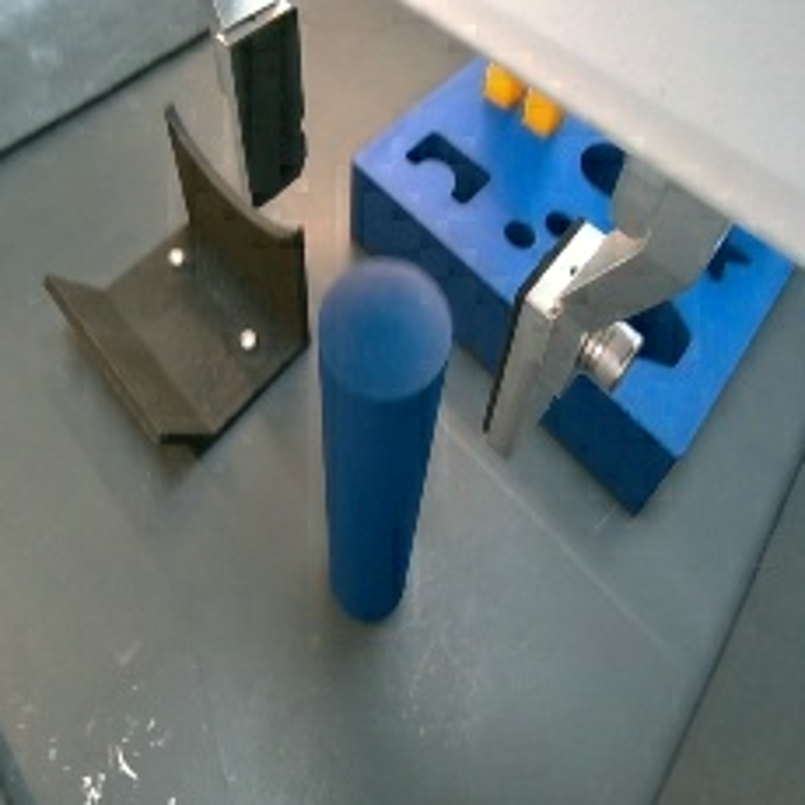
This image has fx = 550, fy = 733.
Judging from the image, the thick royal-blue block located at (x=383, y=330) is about 0.145 m long.
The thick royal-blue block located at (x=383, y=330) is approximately 0.035 m in width.
